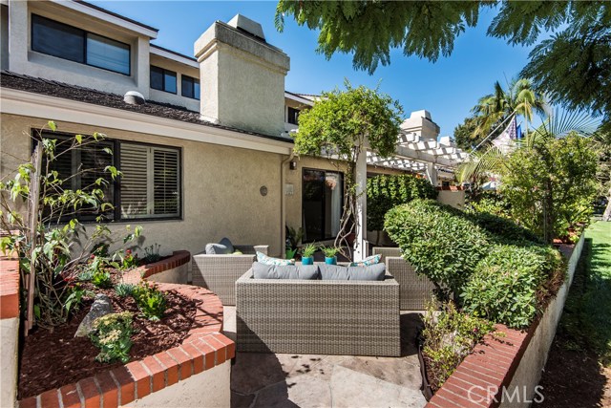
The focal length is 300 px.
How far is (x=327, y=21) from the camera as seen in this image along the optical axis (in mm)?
2762

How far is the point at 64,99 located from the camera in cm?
489

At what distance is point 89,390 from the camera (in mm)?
1987

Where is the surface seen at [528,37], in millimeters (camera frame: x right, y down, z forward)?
(2162, -1611, 2871)

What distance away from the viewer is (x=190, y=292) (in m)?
3.99

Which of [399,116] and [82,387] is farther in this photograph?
[399,116]

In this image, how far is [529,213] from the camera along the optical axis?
8.13 m

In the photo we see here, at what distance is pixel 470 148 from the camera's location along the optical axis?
38.3 meters

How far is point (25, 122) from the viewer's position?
5.07m

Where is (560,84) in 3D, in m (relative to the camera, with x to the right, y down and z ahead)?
(2.68, -1.25, 3.11)

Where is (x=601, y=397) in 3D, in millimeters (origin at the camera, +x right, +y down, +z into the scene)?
(3577, 2339, 3572)

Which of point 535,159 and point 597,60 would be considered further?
point 535,159

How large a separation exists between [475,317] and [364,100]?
4.72m

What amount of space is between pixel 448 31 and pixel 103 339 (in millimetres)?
4140

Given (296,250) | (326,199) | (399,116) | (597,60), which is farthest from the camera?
(326,199)

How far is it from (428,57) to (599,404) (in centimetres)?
444

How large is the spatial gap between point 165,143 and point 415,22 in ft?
19.0

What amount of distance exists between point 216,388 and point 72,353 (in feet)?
4.00

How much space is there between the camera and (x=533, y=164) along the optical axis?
726 cm

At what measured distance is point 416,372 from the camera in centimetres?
372

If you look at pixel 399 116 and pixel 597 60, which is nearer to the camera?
pixel 597 60

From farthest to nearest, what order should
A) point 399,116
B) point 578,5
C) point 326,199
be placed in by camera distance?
point 326,199, point 399,116, point 578,5

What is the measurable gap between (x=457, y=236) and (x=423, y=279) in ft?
4.90
